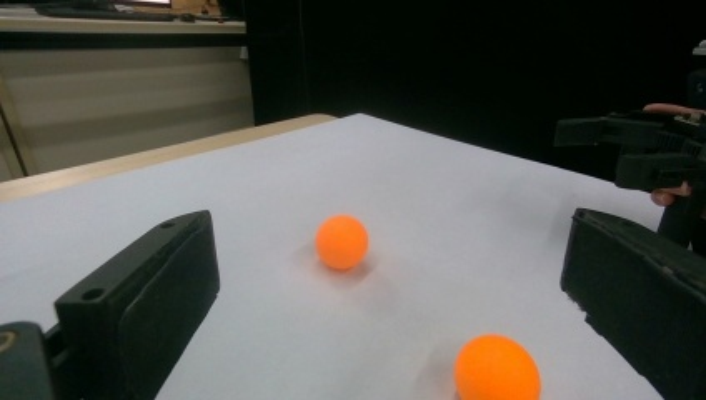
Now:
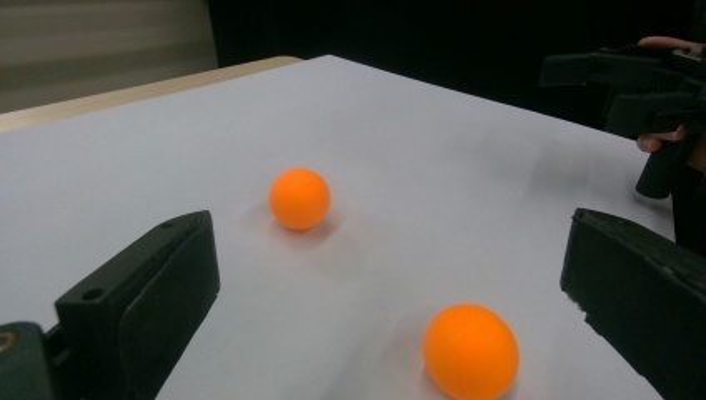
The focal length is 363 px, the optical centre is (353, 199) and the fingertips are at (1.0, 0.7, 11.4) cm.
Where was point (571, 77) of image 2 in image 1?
[584, 138]
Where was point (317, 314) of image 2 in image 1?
[357, 343]
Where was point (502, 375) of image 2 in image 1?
[526, 397]
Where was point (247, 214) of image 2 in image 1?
[292, 254]
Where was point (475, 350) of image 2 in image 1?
[501, 374]
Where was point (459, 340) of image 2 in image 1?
[486, 365]
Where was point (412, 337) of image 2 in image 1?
[443, 365]
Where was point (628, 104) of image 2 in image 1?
[633, 162]
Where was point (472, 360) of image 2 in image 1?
[498, 383]
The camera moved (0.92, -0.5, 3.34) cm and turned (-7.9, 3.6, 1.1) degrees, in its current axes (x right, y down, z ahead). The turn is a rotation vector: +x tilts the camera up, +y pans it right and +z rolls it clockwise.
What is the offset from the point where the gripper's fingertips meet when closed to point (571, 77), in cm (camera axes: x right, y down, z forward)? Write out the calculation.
Same point in image 1: (584, 138)
Lens distortion: small
Corrected for the turn = (584, 138) rotated by (7.9, -3.6, -1.1) degrees = (559, 84)
Parallax in x = 559 - 571 = -12 px
Pixels from centre = 559 - 353 = 206 px
Depth = (focal length * move right - pixels from centre * move ahead) / parallax = (363 * 0.92 - 206 * 3.34) / (-12) = (333.96 - 688.04) / (-12) = -354.08 / (-12) = 29.5 cm
Right of the camera ≈ 18.0 cm
Down from the camera ≈ -10.1 cm
From the fingertips = (right, down, depth) - fingertips = (18.0, -10.1, 29.5) - (1.0, 0.7, 11.4) = (17.0, -10.8, 18.1) cm
Would the fingertips close on that exact spot? no
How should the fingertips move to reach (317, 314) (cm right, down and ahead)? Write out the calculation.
Same point in image 1: (357, 343)
Lens distortion: small
Corrected for the turn = (357, 343) rotated by (7.9, -3.6, -1.1) degrees = (337, 288)
Parallax in y = 288 - 314 = -26 px
Pixels from centre = 288 - 199 = 89 px
Depth = (focal length * move down - pixels from centre * move ahead) / parallax = (363 * (-0.5) - 89 * 3.34) / (-26) = (-181.5 - 297.26) / (-26) = -478.76 / (-26) = 18.4 cm
Right of the camera = (x - centre x) * depth / focal length = (317 - 353) * 18.4 / 363 = -1.8 cm
Down from the camera = (y - centre y) * depth / focal length = (314 - 199) * 18.4 / 363 = 5.8 cm
From the fingertips = (right, down, depth) - fingertips = (-1.8, 5.8, 18.4) - (1.0, 0.7, 11.4) = (-2.8, 5.1, 7.0) cm
Would the fingertips close on that exact spot? no
